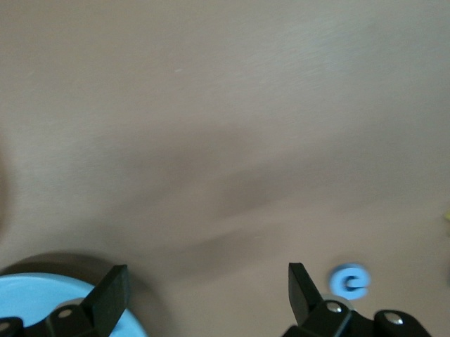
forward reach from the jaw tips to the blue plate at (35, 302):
2.6 inches
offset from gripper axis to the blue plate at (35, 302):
left by 6.1 inches, down by 2.6 inches
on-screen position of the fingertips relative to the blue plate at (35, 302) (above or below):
above
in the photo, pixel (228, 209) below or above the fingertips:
above
